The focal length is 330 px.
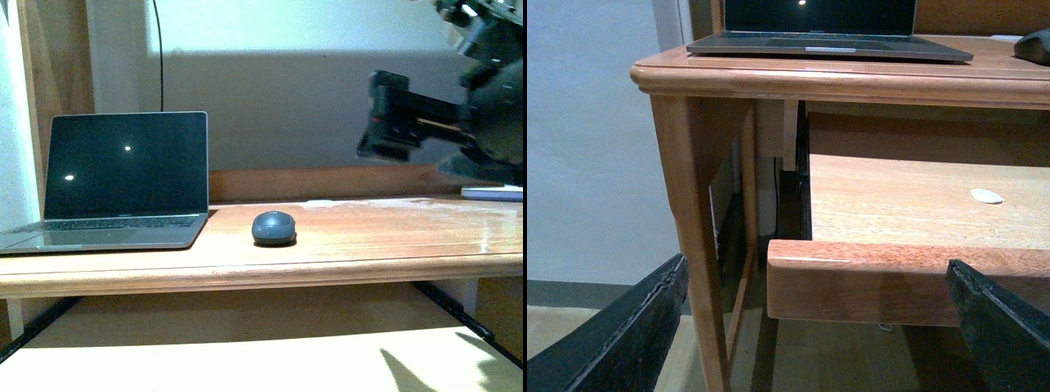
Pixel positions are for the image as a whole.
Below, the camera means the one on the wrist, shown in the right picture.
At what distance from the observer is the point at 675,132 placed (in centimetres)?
33.7

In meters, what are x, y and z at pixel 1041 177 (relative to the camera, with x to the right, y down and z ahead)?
(0.242, -0.022, 0.308)

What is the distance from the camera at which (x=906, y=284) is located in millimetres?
176

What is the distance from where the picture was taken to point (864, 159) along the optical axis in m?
0.327

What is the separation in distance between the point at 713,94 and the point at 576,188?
0.572 metres

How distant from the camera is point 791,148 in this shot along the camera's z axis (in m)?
0.330

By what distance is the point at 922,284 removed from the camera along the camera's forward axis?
0.576ft

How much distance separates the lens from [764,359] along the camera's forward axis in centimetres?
84.6

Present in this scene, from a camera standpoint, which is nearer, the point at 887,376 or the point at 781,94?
the point at 781,94

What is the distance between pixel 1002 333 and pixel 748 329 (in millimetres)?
913

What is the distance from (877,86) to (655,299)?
26.9 cm

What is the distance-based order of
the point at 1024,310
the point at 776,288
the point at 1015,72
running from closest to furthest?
1. the point at 1024,310
2. the point at 776,288
3. the point at 1015,72

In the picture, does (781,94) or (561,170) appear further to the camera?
(561,170)

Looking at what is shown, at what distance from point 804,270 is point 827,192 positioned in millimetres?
107

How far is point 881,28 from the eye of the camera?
508mm

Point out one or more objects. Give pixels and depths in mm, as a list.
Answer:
- disc [986, 194]: 276 mm
- pull-out shelf [896, 205]: 256 mm

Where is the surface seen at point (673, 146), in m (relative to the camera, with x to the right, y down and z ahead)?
(-0.122, -0.058, 0.347)

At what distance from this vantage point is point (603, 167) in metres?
0.679
